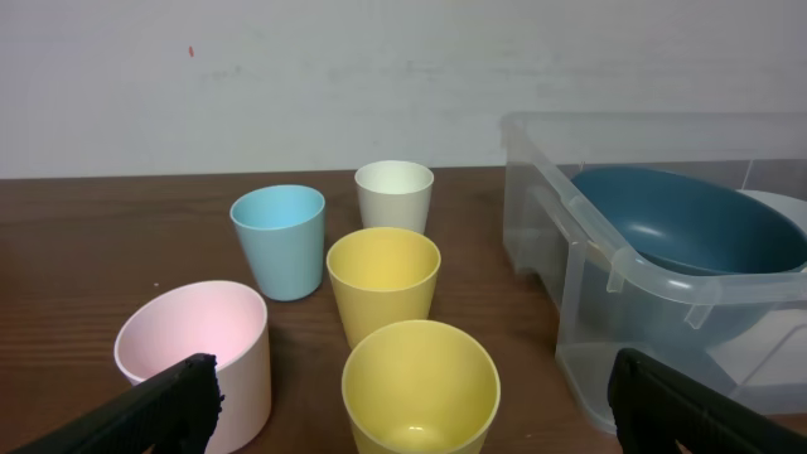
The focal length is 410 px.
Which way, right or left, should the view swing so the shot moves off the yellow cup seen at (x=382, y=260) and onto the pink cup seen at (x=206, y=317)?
Left
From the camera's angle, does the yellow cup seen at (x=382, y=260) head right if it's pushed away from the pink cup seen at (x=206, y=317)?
Yes
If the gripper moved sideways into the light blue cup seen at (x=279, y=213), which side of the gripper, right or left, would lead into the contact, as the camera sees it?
Left
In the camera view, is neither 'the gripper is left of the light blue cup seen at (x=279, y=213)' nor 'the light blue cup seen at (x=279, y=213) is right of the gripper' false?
No
